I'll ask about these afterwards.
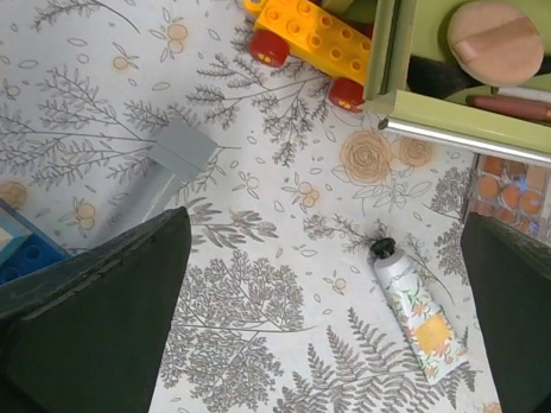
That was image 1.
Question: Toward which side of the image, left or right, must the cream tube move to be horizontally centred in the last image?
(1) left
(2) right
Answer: (1) left

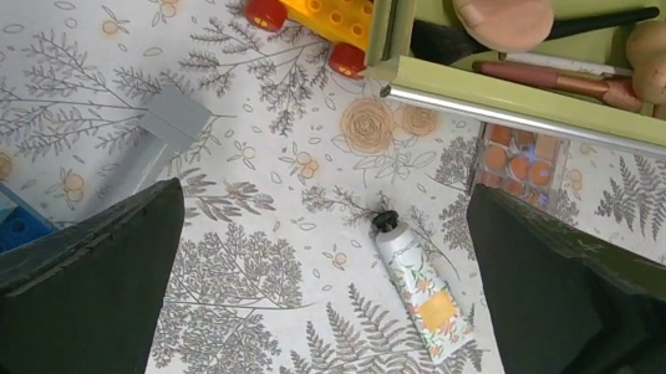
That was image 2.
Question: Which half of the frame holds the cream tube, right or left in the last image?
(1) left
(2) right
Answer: (2) right

